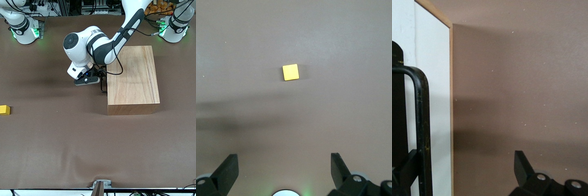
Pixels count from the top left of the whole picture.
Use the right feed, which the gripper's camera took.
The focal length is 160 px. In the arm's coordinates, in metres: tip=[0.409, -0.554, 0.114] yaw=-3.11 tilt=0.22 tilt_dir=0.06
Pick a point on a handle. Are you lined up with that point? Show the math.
Handle: pixel (422, 131)
Going straight down, the gripper lands at: (488, 127)
Gap right in the image ≈ -0.030 m
Gap up in the image ≈ 0.039 m (as if seen from straight overhead; perspective puts the point's pixel below the landing spot)
Image right, in the arm's axes = (cos(yaw), sin(yaw)) = (cos(-3.11), sin(-3.11)) = (-1.000, -0.032)
Image up, in the arm's axes = (-sin(yaw), cos(yaw)) = (0.032, -1.000)
Move = gap right × image right + gap up × image up = -0.030 × (-1.000, -0.032) + 0.039 × (0.032, -1.000) = (0.031, -0.038) m
Target = tip + move = (0.409, -0.554) + (0.031, -0.038) = (0.440, -0.592) m
Distance to move = √(0.031² + (-0.038)²) = 0.049 m
Lined up (within 0.02 m)? 0.049 ≥ 0.02, so no
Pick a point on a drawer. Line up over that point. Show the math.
Drawer: pixel (434, 110)
Going straight down, the gripper lands at: (488, 127)
Gap right in the image ≈ -0.070 m
Gap up in the image ≈ 0.040 m
Image right, in the arm's axes = (cos(yaw), sin(yaw)) = (cos(-3.11), sin(-3.11)) = (-1.000, -0.032)
Image up, in the arm's axes = (-sin(yaw), cos(yaw)) = (0.032, -1.000)
Move = gap right × image right + gap up × image up = -0.070 × (-1.000, -0.032) + 0.040 × (0.032, -1.000) = (0.071, -0.038) m
Target = tip + move = (0.409, -0.554) + (0.071, -0.038) = (0.480, -0.592) m
Distance to move = √(0.071² + (-0.038)²) = 0.081 m
Lined up before the move (within 0.02 m)? 0.081 ≥ 0.02, so no
